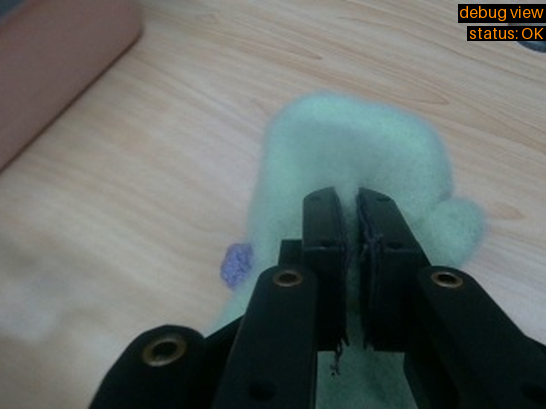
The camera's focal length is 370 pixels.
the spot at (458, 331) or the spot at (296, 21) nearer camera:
The spot at (458, 331).
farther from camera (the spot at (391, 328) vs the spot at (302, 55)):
The spot at (302, 55).
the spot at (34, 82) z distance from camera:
25 centimeters.
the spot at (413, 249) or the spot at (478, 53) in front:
The spot at (413, 249).
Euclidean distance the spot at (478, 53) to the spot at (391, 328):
27 centimeters.
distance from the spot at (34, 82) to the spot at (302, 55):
18 centimeters.
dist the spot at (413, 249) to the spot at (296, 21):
27 centimeters.
